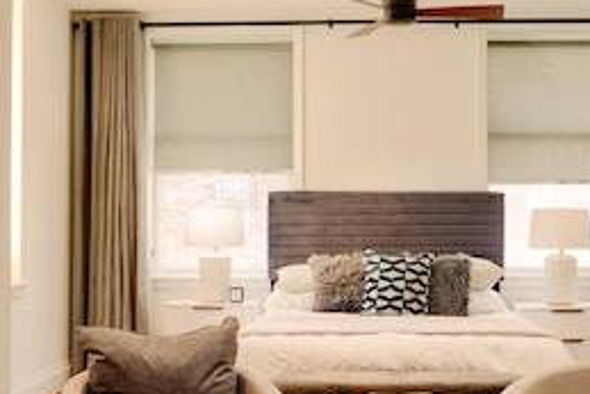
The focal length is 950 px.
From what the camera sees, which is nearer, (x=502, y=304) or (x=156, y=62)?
(x=502, y=304)

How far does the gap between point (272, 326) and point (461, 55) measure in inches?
115

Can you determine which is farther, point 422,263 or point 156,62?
point 156,62

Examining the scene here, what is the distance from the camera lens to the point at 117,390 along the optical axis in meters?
2.64

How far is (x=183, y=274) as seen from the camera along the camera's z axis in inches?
274

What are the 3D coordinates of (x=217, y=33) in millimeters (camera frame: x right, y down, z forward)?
(-546, -1166, 7005)

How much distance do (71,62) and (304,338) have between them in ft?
11.3

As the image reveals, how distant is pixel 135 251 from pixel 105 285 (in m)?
0.32

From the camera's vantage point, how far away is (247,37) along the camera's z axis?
699 centimetres

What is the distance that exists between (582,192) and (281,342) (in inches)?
132

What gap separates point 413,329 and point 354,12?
282cm

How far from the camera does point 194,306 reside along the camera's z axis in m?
6.30

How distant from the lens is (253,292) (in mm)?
6818

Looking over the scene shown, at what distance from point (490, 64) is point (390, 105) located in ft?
2.62

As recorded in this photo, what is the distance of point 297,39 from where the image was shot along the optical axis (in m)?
6.91

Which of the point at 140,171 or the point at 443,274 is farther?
the point at 140,171

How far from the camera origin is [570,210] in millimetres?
6213

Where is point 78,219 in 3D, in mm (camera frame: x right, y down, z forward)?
(-1528, 173, 6856)

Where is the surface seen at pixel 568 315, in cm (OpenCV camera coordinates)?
(180, 78, 607)

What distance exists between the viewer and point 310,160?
683 centimetres

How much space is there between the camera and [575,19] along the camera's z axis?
6801mm
